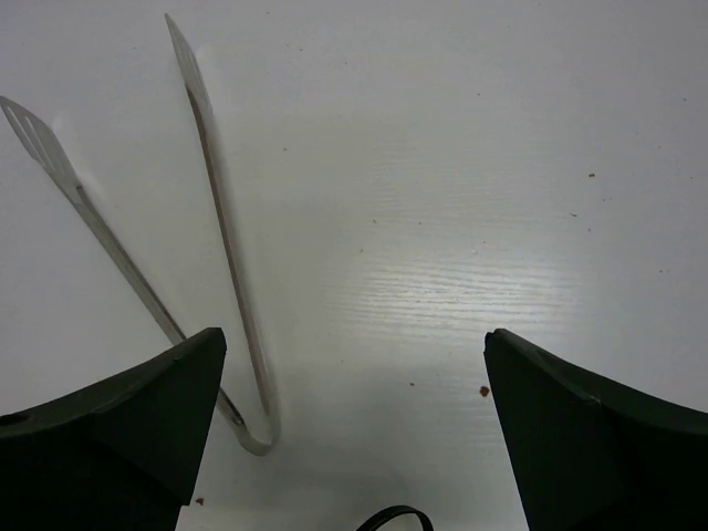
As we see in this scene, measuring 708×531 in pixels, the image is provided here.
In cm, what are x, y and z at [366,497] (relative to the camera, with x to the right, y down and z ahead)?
(0.3, 12.4, 23.8)

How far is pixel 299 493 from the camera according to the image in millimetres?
241

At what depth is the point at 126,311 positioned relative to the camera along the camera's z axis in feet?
0.873

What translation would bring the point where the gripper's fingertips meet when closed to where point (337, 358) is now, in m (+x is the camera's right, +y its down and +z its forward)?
(-0.011, 0.029, 0.103)

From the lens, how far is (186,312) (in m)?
0.263

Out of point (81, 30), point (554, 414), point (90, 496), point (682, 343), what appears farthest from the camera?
point (81, 30)

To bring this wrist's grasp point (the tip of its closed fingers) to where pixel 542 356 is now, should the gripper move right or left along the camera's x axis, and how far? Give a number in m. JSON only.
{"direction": "right", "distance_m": 0.050}

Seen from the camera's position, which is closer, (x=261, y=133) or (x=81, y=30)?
(x=261, y=133)

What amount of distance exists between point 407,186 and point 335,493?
0.182 metres

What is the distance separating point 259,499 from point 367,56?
278mm

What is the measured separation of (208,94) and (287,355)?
0.179m

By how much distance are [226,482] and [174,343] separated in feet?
0.282

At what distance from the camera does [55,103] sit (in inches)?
11.60

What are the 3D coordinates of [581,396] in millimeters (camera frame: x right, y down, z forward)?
(44, 25, 86)

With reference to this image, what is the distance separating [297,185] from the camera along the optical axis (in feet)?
0.890

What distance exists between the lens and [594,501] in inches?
3.20

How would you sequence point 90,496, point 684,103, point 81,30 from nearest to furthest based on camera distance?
1. point 90,496
2. point 684,103
3. point 81,30

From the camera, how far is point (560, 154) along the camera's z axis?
0.262m

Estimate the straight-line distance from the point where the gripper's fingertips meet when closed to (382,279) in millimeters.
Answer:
111

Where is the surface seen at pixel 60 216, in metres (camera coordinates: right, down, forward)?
(-0.197, -0.036, 0.280)

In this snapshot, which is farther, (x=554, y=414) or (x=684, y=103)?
(x=684, y=103)

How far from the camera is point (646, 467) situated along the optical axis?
0.067 meters

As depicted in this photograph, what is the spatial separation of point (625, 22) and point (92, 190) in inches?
14.17

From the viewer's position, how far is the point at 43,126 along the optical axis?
0.959 ft

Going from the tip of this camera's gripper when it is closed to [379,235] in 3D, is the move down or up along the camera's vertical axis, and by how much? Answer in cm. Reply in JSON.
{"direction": "up", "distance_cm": 4.3}

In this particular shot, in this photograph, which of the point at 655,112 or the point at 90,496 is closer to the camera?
the point at 90,496

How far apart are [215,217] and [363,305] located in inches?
4.27
